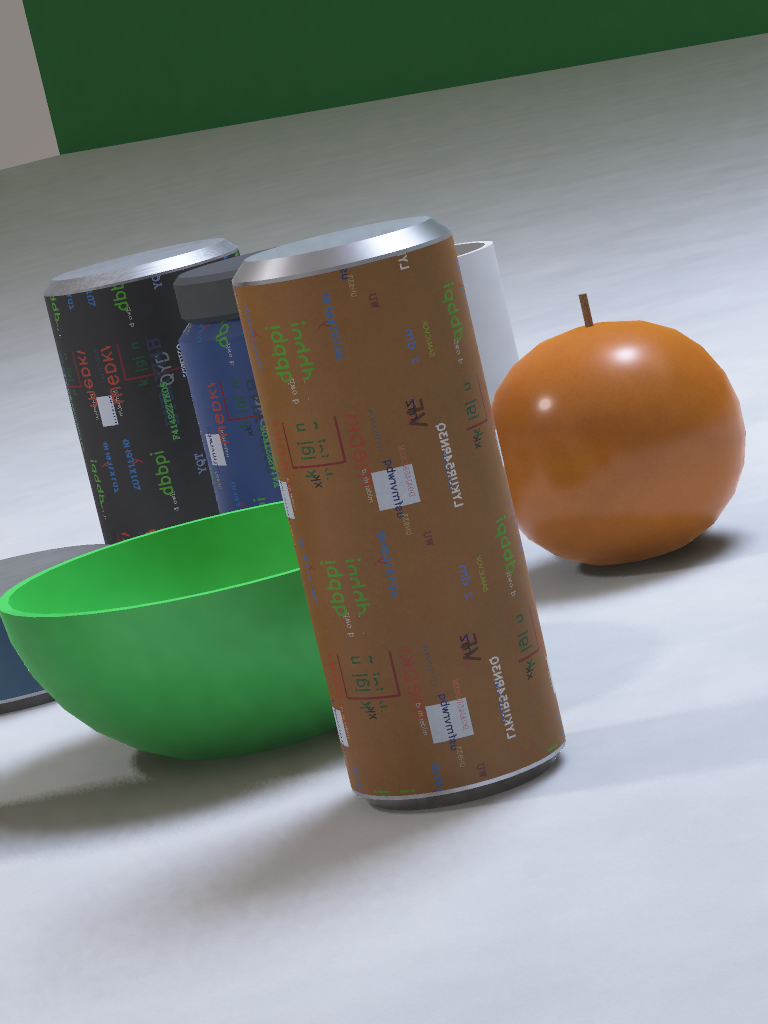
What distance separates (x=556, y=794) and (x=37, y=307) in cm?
181.8

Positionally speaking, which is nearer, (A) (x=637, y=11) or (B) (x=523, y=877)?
(B) (x=523, y=877)

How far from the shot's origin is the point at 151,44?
5616 millimetres

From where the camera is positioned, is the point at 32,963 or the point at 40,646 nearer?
the point at 32,963

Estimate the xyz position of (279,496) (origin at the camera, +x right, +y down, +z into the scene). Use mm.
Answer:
(-33, -5, 1009)

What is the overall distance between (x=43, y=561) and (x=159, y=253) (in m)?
0.202

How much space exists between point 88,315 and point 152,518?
7.7 centimetres

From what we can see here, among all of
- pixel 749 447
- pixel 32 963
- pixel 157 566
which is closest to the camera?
pixel 32 963

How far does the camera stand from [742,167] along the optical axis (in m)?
2.309

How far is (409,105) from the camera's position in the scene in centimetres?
462.8

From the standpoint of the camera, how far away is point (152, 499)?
1170 millimetres

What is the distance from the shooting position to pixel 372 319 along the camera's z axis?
28.85 inches

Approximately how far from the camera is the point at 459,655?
74.6 centimetres

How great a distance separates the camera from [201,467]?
3.830ft

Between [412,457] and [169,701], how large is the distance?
0.408 feet

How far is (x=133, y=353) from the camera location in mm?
1160

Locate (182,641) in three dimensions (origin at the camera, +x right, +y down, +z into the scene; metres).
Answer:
(-0.051, 0.033, 0.815)
